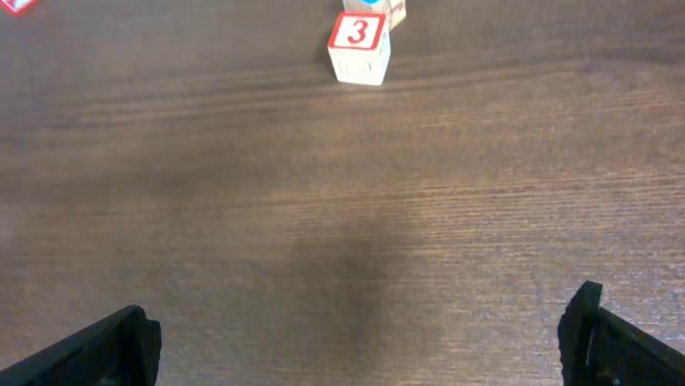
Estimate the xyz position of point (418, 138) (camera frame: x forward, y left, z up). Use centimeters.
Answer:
(22.7, -4.5, 3.2)

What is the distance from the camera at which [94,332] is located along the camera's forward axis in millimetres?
77

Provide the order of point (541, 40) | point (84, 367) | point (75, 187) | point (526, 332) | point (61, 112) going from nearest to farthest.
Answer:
point (84, 367) < point (526, 332) < point (541, 40) < point (75, 187) < point (61, 112)

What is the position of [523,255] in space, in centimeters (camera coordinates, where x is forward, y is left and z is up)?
(19.0, -8.9, -3.0)

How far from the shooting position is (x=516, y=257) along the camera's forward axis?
7.48 inches

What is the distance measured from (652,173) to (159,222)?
27.4 centimetres

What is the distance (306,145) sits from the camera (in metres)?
0.240

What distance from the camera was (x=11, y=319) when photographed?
22.8 cm

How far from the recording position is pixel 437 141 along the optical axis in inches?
8.82

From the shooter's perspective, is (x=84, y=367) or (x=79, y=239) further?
(x=79, y=239)

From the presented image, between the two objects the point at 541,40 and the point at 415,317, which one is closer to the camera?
the point at 415,317

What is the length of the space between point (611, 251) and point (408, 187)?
102mm

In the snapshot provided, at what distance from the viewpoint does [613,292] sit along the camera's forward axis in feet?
0.577

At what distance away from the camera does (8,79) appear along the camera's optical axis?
324 mm

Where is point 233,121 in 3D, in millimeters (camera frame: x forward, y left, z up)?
(259, 73, 48)

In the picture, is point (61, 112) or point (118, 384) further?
point (61, 112)

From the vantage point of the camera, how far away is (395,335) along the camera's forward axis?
186mm

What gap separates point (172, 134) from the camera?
0.867 ft

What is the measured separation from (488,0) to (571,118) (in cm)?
10.4

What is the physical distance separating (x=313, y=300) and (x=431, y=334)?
0.060 meters

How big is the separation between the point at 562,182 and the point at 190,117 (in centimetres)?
23.5

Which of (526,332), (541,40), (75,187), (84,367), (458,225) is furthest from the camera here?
(75,187)

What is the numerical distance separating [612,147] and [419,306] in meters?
0.133
